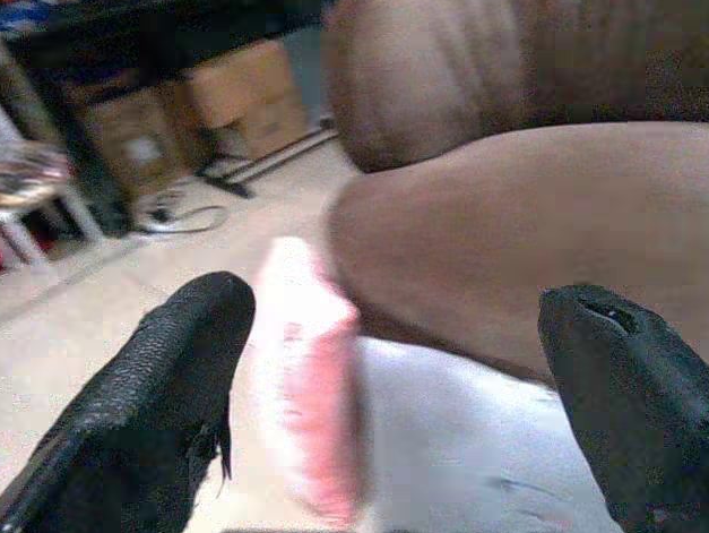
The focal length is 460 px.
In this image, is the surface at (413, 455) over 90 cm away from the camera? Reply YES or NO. NO
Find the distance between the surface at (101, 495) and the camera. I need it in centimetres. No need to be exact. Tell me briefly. Maybe 6 cm.
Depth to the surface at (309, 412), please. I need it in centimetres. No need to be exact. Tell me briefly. About 60 cm.
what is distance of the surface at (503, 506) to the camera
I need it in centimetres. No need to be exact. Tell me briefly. Roughly 35 cm from the viewpoint.
